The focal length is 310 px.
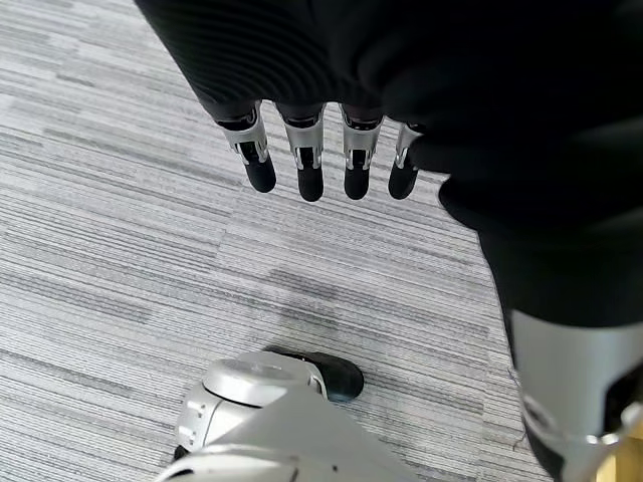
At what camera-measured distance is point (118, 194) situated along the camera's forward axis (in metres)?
0.586

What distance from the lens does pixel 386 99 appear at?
6.5cm

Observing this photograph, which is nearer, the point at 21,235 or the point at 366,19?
the point at 366,19

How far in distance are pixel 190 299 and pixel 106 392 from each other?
18.7 centimetres

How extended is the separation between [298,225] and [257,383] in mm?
373

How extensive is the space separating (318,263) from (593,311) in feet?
1.722

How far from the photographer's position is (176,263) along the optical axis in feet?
1.846

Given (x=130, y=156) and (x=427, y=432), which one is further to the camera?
(x=130, y=156)

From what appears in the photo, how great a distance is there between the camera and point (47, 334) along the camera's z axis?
20.35 inches

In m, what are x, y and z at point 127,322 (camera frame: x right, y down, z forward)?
(-0.339, 0.107, 0.531)

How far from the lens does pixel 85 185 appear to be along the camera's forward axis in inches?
23.06

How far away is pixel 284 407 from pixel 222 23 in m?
0.205

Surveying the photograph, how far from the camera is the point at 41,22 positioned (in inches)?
26.65

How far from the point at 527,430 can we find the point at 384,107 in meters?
0.097

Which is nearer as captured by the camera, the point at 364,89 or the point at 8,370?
the point at 364,89

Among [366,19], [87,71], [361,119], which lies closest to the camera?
[366,19]

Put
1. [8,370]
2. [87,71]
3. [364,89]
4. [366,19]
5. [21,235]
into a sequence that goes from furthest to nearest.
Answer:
1. [87,71]
2. [21,235]
3. [8,370]
4. [364,89]
5. [366,19]

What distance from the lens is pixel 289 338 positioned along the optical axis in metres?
0.546

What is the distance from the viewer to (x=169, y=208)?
1.925 feet

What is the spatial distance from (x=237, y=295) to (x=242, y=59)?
51.4 centimetres

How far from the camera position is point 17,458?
469 mm

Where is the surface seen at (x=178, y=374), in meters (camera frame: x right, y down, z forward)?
(-0.247, 0.189, 0.519)

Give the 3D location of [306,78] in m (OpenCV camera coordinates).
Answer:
(-0.005, -0.045, 0.078)
